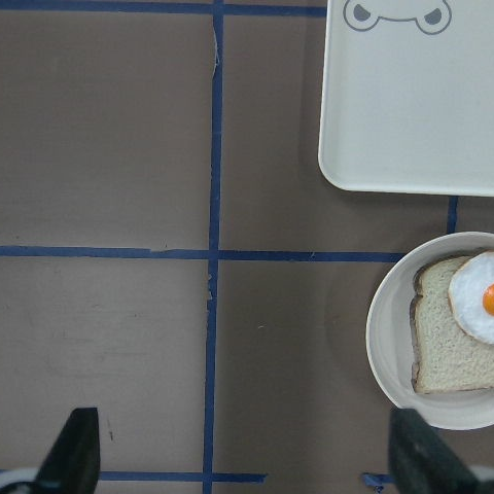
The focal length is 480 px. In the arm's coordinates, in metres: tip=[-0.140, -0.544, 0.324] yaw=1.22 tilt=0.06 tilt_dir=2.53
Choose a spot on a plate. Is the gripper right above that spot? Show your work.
Plate: pixel (462, 411)
Where the gripper would land: (213, 288)
Offset right in the image ≈ 0.251 m
Offset up in the image ≈ -0.131 m
Image right, in the arm's axes = (cos(yaw), sin(yaw)) = (cos(1.22), sin(1.22)) = (0.344, 0.939)
Image up, in the arm's axes = (-sin(yaw), cos(yaw)) = (-0.939, 0.344)
Move = offset right × image right + offset up × image up = 0.251 × (0.344, 0.939) + (-0.131) × (-0.939, 0.344) = (0.209, 0.191) m
Goal = tip + move = (-0.140, -0.544) + (0.209, 0.191) = (0.069, -0.353) m
Distance to move = √(0.209² + 0.191²) = 0.283 m
Lined up (within 0.02 m)? 0.283 ≥ 0.02, so no
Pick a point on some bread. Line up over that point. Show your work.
Bread: pixel (453, 362)
Where the gripper would land: (213, 288)
Offset right in the image ≈ 0.237 m
Offset up in the image ≈ -0.077 m
Image right, in the arm's axes = (cos(yaw), sin(yaw)) = (cos(1.22), sin(1.22)) = (0.344, 0.939)
Image up, in the arm's axes = (-sin(yaw), cos(yaw)) = (-0.939, 0.344)
Move = offset right × image right + offset up × image up = 0.237 × (0.344, 0.939) + (-0.077) × (-0.939, 0.344) = (0.154, 0.196) m
Goal = tip + move = (-0.140, -0.544) + (0.154, 0.196) = (0.014, -0.348) m
Distance to move = √(0.154² + 0.196²) = 0.249 m
Already lined up (within 0.02 m)? 0.249 ≥ 0.02, so no
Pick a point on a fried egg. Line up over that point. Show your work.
Fried egg: pixel (490, 287)
Where the gripper would land: (213, 288)
Offset right in the image ≈ 0.267 m
Offset up in the image ≈ -0.001 m
Image right, in the arm's axes = (cos(yaw), sin(yaw)) = (cos(1.22), sin(1.22)) = (0.344, 0.939)
Image up, in the arm's axes = (-sin(yaw), cos(yaw)) = (-0.939, 0.344)
Move = offset right × image right + offset up × image up = 0.267 × (0.344, 0.939) + (-0.001) × (-0.939, 0.344) = (0.093, 0.250) m
Goal = tip + move = (-0.140, -0.544) + (0.093, 0.250) = (-0.047, -0.294) m
Distance to move = √(0.093² + 0.250²) = 0.267 m
Already lined up (within 0.02 m)? 0.267 ≥ 0.02, so no
